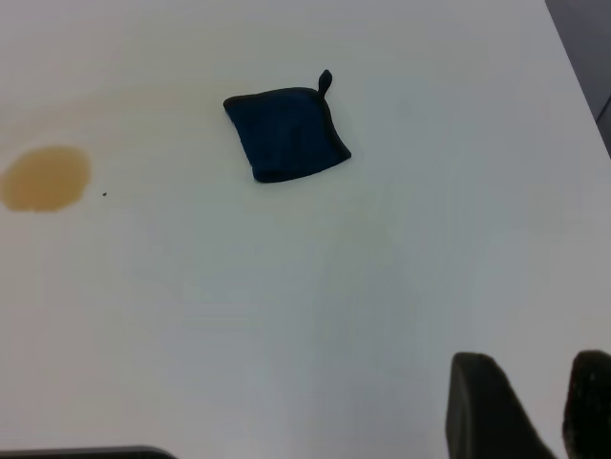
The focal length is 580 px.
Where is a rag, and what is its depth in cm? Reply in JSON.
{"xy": [286, 134], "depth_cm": 61.4}
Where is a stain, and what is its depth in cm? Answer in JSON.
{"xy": [45, 178], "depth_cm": 59.2}
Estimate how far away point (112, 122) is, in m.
0.632
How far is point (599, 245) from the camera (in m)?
0.547
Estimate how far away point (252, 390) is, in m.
0.476
